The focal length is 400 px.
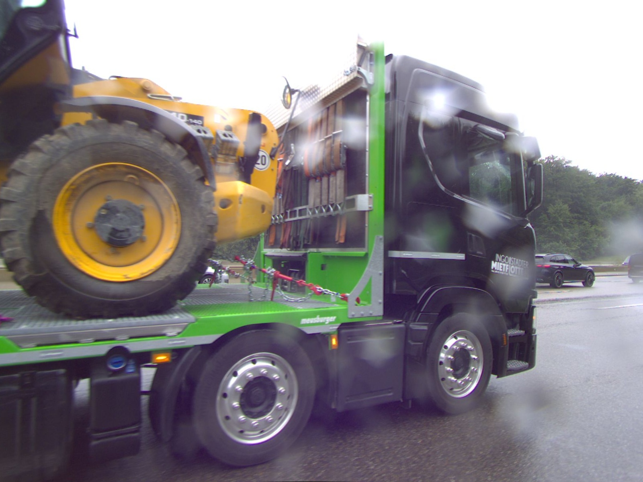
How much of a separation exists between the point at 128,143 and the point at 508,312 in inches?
148

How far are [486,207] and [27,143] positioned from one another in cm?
375

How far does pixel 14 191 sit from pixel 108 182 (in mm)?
473

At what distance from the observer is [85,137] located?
2256mm

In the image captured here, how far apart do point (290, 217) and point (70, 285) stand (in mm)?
2018

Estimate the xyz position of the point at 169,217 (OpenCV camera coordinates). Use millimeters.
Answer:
(-985, -144, 2537)

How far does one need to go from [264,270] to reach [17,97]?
252 cm

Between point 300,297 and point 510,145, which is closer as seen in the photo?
point 300,297

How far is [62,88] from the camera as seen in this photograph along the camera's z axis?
7.54 ft

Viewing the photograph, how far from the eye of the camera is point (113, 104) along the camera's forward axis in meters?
2.81

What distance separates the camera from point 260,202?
14.1 feet

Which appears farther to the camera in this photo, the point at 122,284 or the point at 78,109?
the point at 78,109

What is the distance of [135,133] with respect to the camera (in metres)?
2.75

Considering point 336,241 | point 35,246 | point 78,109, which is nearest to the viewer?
point 35,246

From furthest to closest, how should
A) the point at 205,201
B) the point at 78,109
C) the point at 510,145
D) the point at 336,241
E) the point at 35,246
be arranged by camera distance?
the point at 510,145 → the point at 336,241 → the point at 205,201 → the point at 78,109 → the point at 35,246

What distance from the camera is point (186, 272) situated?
13.5ft

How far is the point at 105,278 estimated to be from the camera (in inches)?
89.9

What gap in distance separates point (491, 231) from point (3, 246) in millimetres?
3496

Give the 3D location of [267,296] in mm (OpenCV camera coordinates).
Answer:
(-467, 460, 3385)

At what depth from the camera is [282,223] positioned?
3.92 m

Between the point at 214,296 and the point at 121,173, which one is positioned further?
the point at 214,296

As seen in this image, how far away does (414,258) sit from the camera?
3390 mm

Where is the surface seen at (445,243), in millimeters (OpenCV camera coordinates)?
(1071, 23, 3464)
